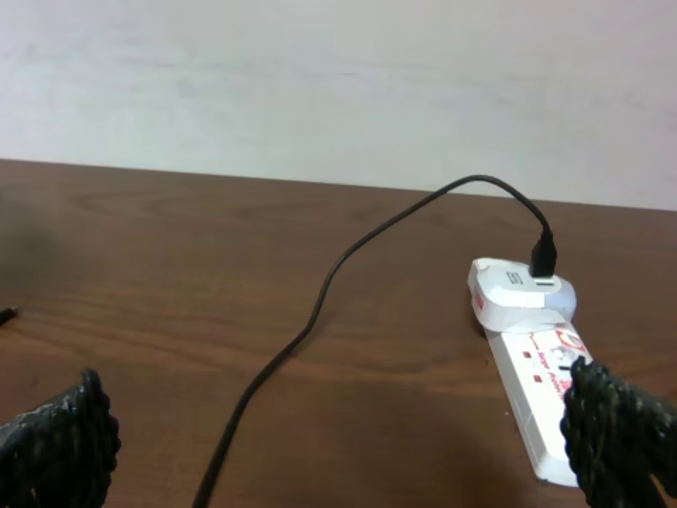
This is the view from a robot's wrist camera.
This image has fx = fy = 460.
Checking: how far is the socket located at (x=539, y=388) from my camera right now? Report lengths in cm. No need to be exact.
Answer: 29cm
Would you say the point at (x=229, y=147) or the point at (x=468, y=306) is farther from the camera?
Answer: the point at (x=229, y=147)
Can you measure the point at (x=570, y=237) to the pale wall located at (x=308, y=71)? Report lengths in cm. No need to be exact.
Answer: 36cm
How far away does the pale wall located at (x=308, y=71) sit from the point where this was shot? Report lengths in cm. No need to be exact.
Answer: 54cm
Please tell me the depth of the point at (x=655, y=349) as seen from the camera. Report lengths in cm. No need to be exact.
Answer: 37cm
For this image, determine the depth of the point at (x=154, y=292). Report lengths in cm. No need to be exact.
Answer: 39cm
